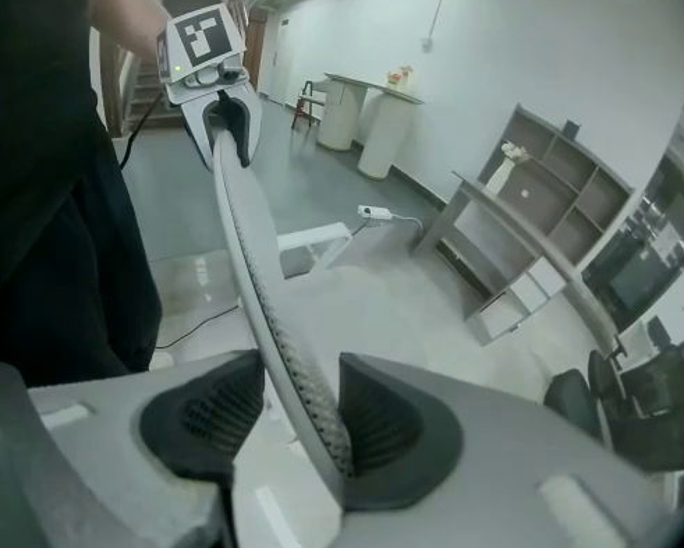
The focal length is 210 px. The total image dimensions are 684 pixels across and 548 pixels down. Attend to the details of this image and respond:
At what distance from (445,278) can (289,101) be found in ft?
13.38

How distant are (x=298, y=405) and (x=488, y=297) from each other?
199.5 cm

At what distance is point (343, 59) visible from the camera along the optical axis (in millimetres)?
1968

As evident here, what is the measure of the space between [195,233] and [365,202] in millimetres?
1129

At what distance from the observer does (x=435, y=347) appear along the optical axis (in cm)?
124.5

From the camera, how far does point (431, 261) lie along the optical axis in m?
1.78

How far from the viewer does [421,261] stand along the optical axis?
1.74 m

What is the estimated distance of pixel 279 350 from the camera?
0.336ft

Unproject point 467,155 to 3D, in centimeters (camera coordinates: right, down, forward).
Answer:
(106.0, -91.9, 147.7)

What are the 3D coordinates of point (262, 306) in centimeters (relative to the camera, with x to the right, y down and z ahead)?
(-4.2, 1.8, 10.7)

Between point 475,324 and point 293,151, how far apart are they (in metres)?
2.09

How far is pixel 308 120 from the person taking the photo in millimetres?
2750

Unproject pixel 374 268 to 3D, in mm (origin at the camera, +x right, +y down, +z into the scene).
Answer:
(227, -37, 1502)

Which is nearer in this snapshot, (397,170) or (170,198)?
(170,198)

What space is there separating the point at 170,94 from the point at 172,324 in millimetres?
912

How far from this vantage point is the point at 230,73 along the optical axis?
0.496 ft

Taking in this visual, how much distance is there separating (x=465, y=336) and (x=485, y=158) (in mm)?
1317

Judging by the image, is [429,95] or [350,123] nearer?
[429,95]

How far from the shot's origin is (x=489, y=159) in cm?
124.3

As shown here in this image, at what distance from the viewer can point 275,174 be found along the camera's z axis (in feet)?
4.49

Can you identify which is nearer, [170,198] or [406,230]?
[170,198]
